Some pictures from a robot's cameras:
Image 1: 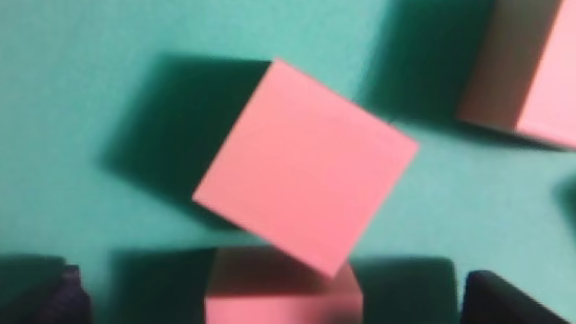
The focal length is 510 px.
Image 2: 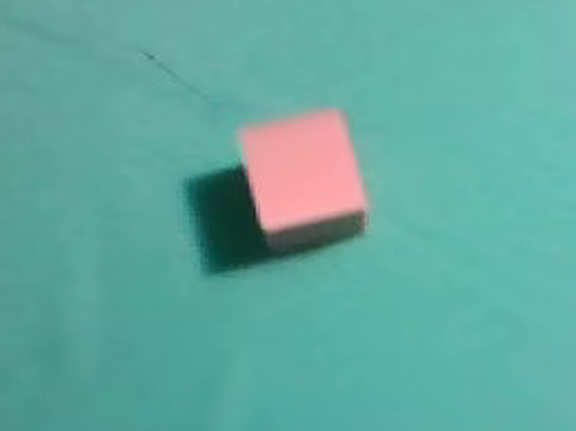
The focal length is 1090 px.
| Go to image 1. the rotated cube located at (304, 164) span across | 3.1 cm |
